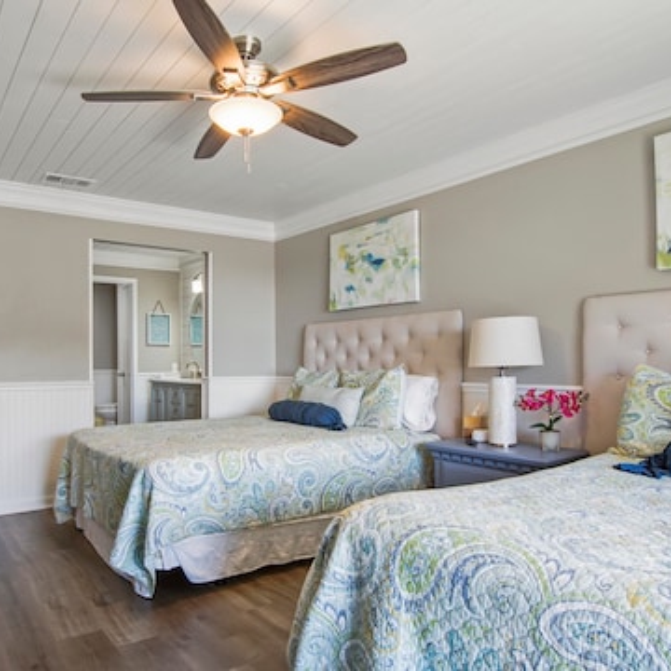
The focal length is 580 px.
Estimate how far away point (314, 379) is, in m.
4.465
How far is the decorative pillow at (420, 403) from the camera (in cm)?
375.2
